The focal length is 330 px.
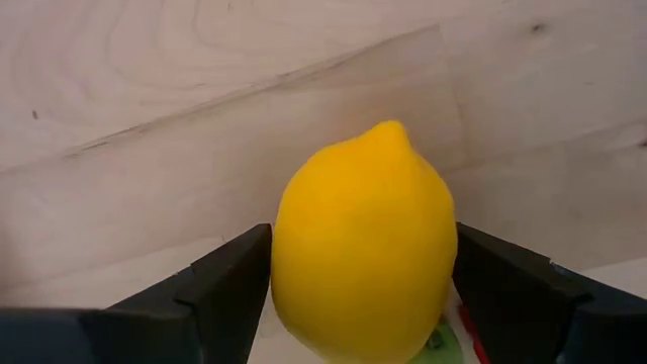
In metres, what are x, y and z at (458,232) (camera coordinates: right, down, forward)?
(0.039, 0.014, 0.095)

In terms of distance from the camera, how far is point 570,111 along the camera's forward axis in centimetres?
10.5

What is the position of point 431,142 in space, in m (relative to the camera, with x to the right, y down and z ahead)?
(0.035, -0.015, 0.110)

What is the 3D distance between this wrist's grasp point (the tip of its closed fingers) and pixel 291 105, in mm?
51

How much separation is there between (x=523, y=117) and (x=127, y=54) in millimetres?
134

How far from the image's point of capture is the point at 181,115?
0.377 ft

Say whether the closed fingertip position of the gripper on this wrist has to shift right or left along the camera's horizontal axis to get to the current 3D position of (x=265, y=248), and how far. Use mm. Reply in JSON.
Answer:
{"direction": "left", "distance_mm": 29}

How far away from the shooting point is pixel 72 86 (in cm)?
11.6

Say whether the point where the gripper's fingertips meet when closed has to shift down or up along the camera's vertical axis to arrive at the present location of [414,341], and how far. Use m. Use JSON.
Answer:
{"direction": "down", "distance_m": 0.023}

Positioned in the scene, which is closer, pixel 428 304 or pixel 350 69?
pixel 428 304

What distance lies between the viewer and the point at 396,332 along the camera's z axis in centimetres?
8.5

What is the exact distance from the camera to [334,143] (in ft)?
0.371

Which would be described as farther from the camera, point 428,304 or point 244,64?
point 244,64

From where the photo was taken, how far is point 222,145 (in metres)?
0.116

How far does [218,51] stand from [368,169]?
0.221 ft

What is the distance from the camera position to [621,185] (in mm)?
109

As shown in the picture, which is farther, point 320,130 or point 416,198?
point 320,130

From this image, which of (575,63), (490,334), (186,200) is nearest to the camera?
(490,334)

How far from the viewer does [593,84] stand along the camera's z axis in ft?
0.335

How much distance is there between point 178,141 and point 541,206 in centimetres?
13.0

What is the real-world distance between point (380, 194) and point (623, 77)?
9.0cm

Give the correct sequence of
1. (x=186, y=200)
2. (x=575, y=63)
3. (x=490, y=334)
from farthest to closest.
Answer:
(x=186, y=200), (x=575, y=63), (x=490, y=334)

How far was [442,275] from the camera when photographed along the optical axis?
85 millimetres

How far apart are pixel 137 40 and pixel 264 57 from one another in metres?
0.044

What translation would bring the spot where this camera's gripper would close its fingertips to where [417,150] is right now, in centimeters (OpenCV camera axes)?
(2.1, -3.1, 0.2)

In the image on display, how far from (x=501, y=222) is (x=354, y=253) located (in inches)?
2.57

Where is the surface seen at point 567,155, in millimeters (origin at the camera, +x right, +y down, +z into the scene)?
(80, -10, 108)
